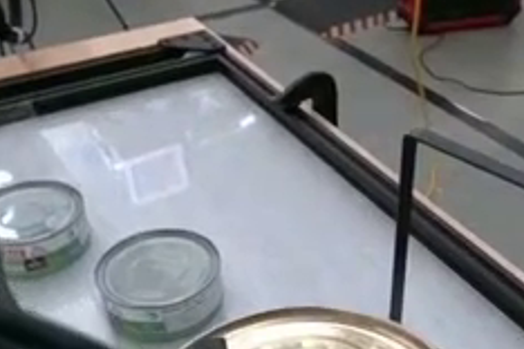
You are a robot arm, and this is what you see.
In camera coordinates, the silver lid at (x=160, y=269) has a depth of 19.7 inches.
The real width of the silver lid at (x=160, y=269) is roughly 3.3 inches.
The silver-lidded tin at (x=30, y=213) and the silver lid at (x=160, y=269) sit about 5.0 inches from each other.
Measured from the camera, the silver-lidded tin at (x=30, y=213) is 21.5 inches away.
